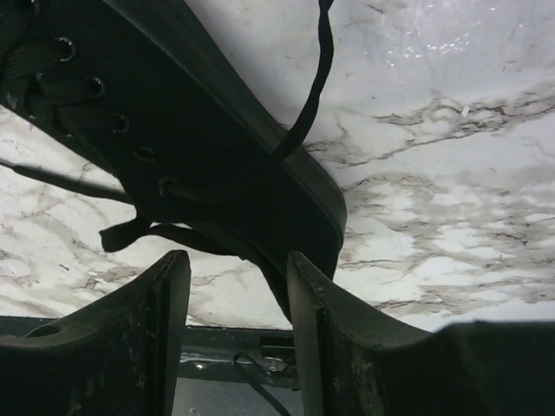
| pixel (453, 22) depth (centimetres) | 15 |
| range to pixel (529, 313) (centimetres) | 28 |
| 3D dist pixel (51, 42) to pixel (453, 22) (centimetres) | 15 |
